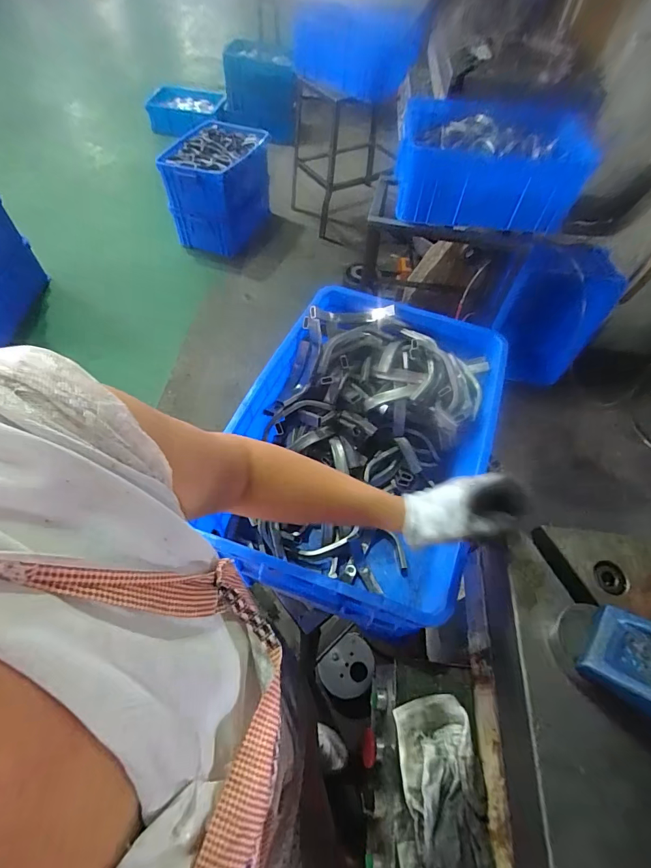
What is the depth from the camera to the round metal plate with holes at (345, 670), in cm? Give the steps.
Opposite edges: (325, 689), (371, 648)
Actual size across the line of sight: about 16.8 cm
Apparent size = sqrt((371 - 325)^2 + (689 - 648)^2) = 62 px
Focal length: about 400 px
Distance from the camera = focal length * actual size / apparent size = 400 * 16.8 / 62 = 108.4 cm
